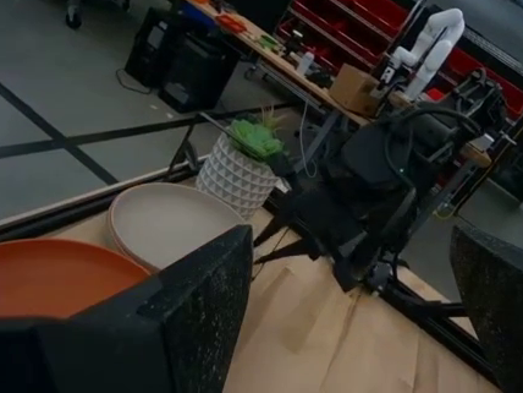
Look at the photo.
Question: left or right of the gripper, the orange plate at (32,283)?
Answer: left

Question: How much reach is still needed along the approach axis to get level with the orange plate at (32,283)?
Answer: 18.8 centimeters

